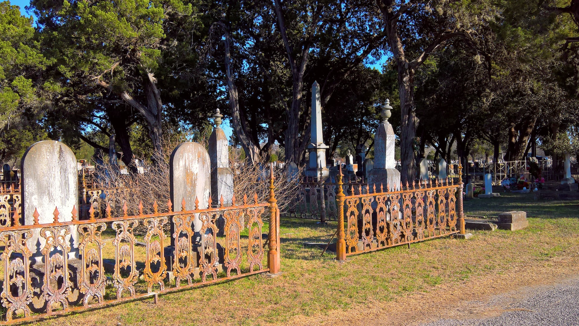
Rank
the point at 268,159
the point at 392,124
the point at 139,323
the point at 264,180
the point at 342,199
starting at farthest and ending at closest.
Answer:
the point at 392,124, the point at 268,159, the point at 264,180, the point at 342,199, the point at 139,323

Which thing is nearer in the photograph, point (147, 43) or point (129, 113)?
point (147, 43)

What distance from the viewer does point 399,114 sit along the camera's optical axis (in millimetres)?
31375

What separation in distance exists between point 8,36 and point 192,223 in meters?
16.1

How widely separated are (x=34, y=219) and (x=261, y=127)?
85.2ft

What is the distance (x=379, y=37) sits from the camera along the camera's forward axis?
2014 centimetres

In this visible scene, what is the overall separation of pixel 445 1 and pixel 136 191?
442 inches

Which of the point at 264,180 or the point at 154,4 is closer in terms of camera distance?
the point at 264,180

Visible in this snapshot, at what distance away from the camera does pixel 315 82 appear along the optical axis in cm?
1938

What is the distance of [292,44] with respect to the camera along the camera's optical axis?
21.6m

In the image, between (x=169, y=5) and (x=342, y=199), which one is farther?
(x=169, y=5)

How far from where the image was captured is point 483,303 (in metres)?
5.02

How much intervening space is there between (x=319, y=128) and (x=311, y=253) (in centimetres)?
1185

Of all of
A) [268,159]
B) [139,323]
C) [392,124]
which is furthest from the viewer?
[392,124]

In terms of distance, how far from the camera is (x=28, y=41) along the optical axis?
18.3 meters

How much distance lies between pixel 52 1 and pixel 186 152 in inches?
717

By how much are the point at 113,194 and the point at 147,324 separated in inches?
295

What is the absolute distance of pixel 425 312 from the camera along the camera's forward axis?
189 inches

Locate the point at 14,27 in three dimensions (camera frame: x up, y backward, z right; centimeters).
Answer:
(561, -1795, -1144)

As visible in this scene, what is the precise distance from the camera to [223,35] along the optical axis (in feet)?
70.9

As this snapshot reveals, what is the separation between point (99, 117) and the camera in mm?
26234

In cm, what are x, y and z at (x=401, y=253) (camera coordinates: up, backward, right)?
(-161, -768, 198)

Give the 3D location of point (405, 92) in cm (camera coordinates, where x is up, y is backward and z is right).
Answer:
(250, -1532, 410)
